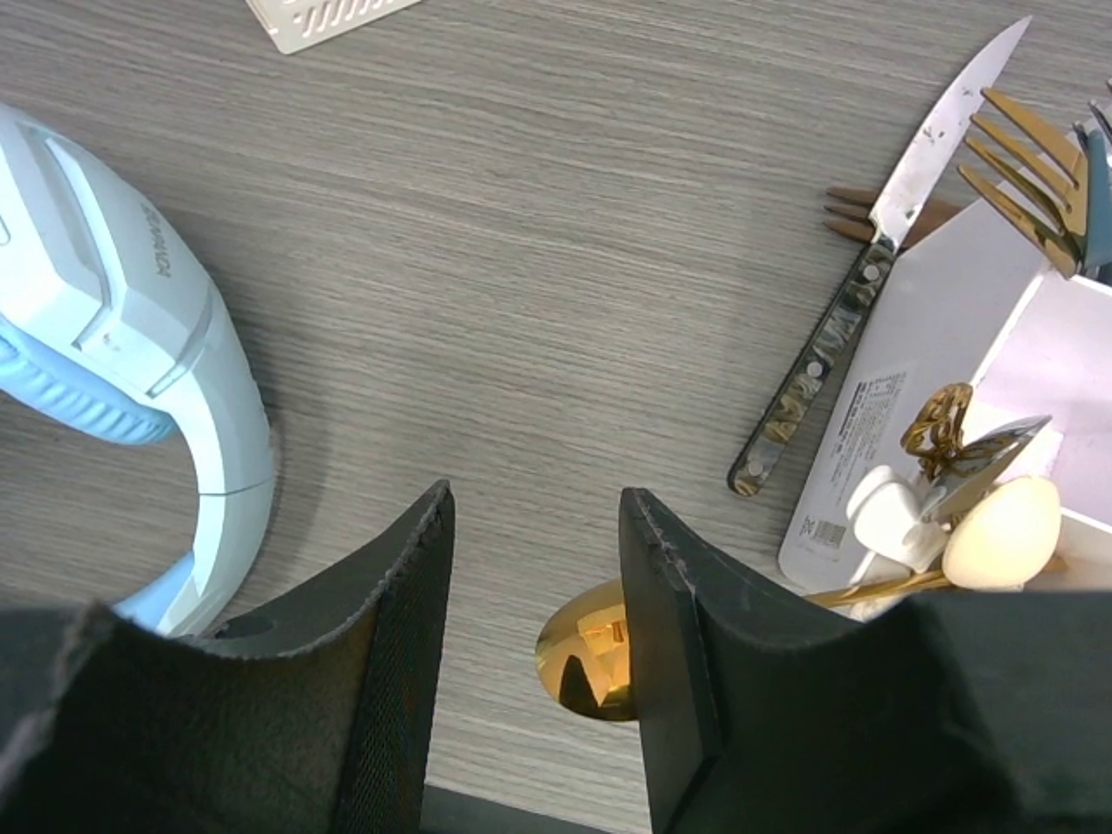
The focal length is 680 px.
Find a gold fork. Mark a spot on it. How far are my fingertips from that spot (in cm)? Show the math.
Where the fingertips would meet: pixel (542, 504), depth ≈ 14.9 cm
Gold fork: pixel (1055, 230), depth ≈ 15.0 cm
Forward = object depth - fingertip depth = 15.0 - 14.9 = 0.1 cm
Right of the fingertips ≈ 11.4 cm
Down from the fingertips ≈ -6.1 cm
Straight-line distance = √(forward² + right² + down²) = √(0.1² + 11.4² + (-6.1)²) = 12.9 cm
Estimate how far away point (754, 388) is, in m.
0.28
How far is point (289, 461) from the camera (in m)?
0.28
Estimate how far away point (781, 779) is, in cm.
5.7
